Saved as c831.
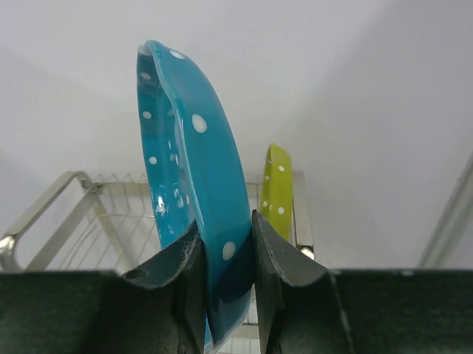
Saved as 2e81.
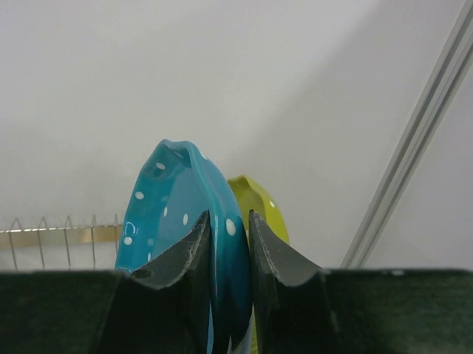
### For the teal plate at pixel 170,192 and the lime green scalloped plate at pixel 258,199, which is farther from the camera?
The lime green scalloped plate lies farther out.

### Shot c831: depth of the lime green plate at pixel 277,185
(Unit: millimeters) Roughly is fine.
301 mm, roughly.

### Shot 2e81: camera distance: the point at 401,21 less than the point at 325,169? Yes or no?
yes

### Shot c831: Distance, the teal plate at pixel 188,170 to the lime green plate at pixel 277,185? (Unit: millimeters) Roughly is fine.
That's roughly 203 mm.

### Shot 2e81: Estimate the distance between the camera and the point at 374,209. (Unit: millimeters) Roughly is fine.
I'd estimate 524 mm.

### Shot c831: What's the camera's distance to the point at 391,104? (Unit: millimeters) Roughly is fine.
The camera is 402 mm from the point at 391,104.

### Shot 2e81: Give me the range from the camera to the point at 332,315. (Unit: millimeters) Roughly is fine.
Around 31 mm.

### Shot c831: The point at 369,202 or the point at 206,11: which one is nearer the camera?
Pretty sure it's the point at 206,11.

